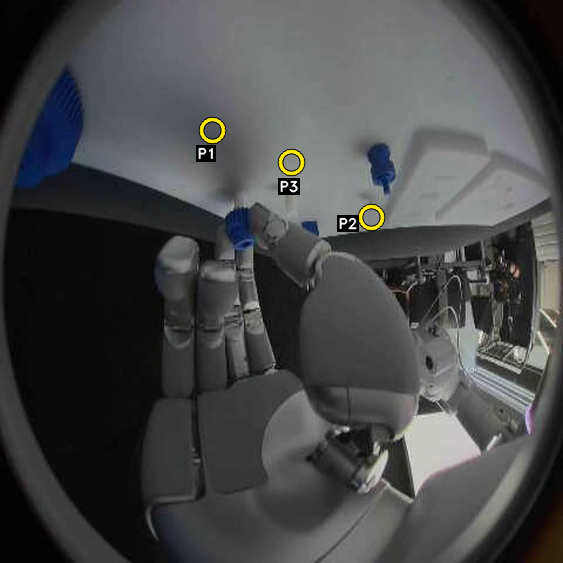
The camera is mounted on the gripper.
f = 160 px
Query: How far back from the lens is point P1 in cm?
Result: 6.0 centimetres
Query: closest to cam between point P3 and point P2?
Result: point P3
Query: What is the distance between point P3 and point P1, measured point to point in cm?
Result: 4.9 centimetres
